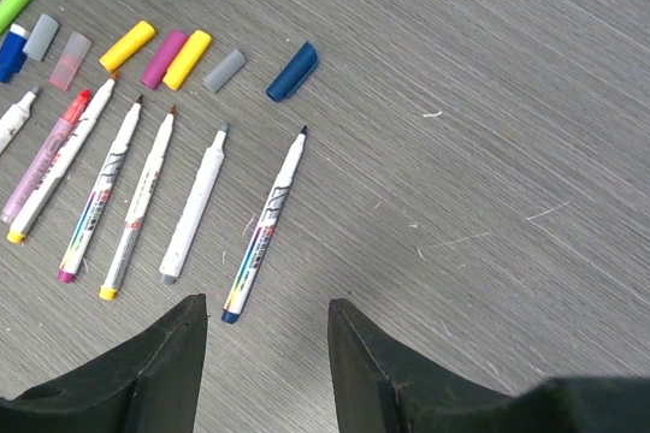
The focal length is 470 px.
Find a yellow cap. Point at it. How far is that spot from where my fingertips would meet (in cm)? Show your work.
Where the fingertips would meet: pixel (265, 307), depth ~ 14.9 cm
Yellow cap: pixel (198, 43), depth ~ 30.9 cm
Forward = object depth - fingertip depth = 30.9 - 14.9 = 16.0 cm
Right of the fingertips ~ -4.7 cm
Down from the fingertips ~ -15.4 cm
Distance = sqrt(forward**2 + right**2 + down**2) = sqrt(16.0**2 + (-4.7)**2 + (-15.4)**2) = 22.7 cm
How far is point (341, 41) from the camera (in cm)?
31.0
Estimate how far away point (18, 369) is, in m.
0.318
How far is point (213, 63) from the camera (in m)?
0.318
